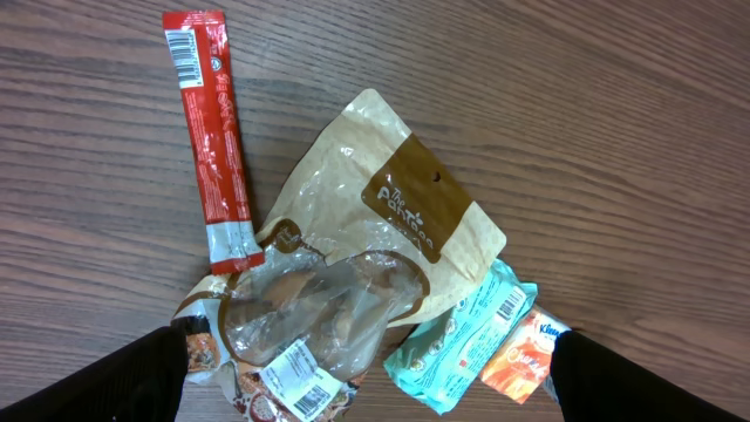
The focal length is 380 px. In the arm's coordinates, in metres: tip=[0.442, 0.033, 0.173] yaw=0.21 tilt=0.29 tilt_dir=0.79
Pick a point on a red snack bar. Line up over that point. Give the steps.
Red snack bar: pixel (193, 28)
Going straight down, the gripper lands at: (312, 199)
Error right in the picture ≈ -0.063 m
Error up in the picture ≈ 0.101 m
Picture right, in the arm's axes = (cos(yaw), sin(yaw)) = (cos(0.21), sin(0.21)) = (0.978, 0.208)
Picture up, in the arm's axes = (-sin(yaw), cos(yaw)) = (-0.208, 0.978)
Move = error right · picture right + error up · picture up = -0.063 · (0.978, 0.208) + 0.101 · (-0.208, 0.978) = (-0.083, 0.086) m
Target = tip + move = (0.442, 0.033) + (-0.083, 0.086) = (0.359, 0.119) m
Distance to move = √((-0.083)² + 0.086²) = 0.120 m
Lined up before the move (within 0.02 m)? 0.120 ≥ 0.02, so no
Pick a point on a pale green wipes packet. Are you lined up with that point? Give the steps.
Pale green wipes packet: pixel (436, 363)
Going straight down, the gripper lands at: (312, 199)
Error right in the picture ≈ 0.086 m
Error up in the picture ≈ -0.128 m
Picture right, in the arm's axes = (cos(yaw), sin(yaw)) = (cos(0.21), sin(0.21)) = (0.978, 0.208)
Picture up, in the arm's axes = (-sin(yaw), cos(yaw)) = (-0.208, 0.978)
Move = error right · picture right + error up · picture up = 0.086 · (0.978, 0.208) + (-0.128) · (-0.208, 0.978) = (0.111, -0.107) m
Target = tip + move = (0.442, 0.033) + (0.111, -0.107) = (0.553, -0.074) m
Distance to move = √(0.111² + (-0.107)²) = 0.154 m
Lined up (within 0.02 m)? 0.154 ≥ 0.02, so no
